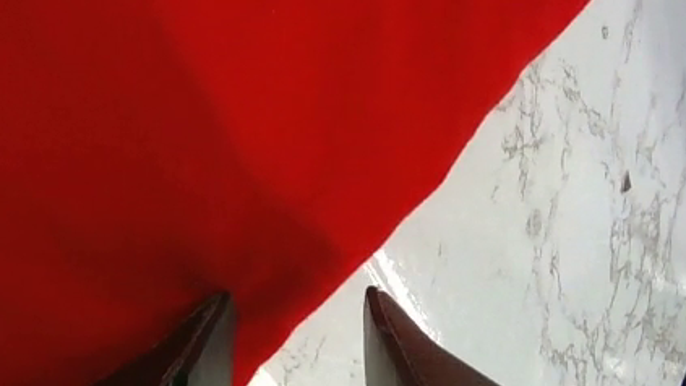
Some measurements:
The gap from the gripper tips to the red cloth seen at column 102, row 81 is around 0.07 metres.
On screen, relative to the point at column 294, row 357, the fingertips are higher.
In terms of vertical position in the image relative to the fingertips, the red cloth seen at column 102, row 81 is further up.
